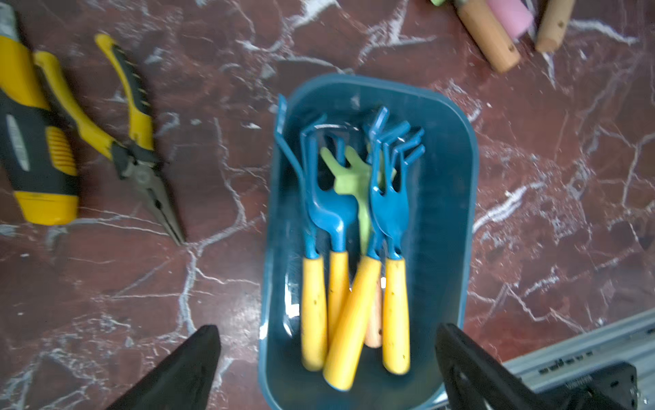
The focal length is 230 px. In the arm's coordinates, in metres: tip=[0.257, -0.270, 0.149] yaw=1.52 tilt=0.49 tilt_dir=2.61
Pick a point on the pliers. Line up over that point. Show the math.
Pliers: at (137, 163)
Spot straight below the gripper: (294, 254)
Offset right in the picture ≈ -0.128 m
Offset up in the picture ≈ 0.079 m
Picture right, in the arm's axes = (cos(yaw), sin(yaw)) = (cos(1.52), sin(1.52)) = (0.051, 0.999)
Picture up, in the arm's axes = (-sin(yaw), cos(yaw)) = (-0.999, 0.051)
Move = offset right × picture right + offset up × picture up = -0.128 × (0.051, 0.999) + 0.079 × (-0.999, 0.051) = (-0.085, -0.124) m
Goal = tip + move = (0.257, -0.270) + (-0.085, -0.124) = (0.172, -0.394) m
Length of the move = √((-0.085)² + (-0.124)²) = 0.150 m
Lined up to begin with (within 0.02 m)? 0.150 ≥ 0.02, so no
